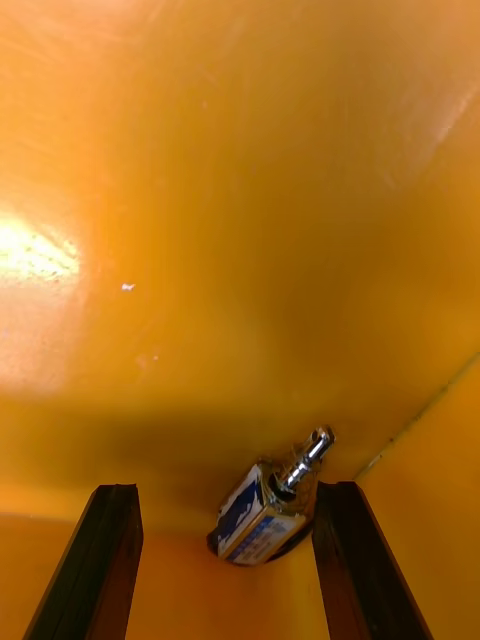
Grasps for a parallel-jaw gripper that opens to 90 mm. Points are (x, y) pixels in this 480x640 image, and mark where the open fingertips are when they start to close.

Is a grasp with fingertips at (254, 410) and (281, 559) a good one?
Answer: No

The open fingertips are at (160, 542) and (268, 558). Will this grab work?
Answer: No

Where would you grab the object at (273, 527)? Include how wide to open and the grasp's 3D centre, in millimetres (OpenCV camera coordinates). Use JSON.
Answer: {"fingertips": [[186, 500], [312, 512]], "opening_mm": 42, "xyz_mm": [7, 60, 120]}

